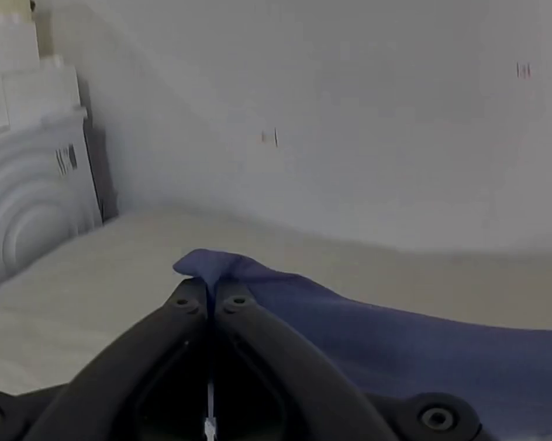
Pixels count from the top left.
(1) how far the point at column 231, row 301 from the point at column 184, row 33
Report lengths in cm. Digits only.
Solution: 91.8
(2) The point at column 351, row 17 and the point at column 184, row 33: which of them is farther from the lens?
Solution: point at column 184, row 33
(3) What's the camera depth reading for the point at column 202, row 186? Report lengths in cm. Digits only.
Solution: 102.3
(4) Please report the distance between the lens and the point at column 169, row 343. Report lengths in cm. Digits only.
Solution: 7.8
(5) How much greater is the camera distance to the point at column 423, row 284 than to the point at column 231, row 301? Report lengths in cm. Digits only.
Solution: 63.0
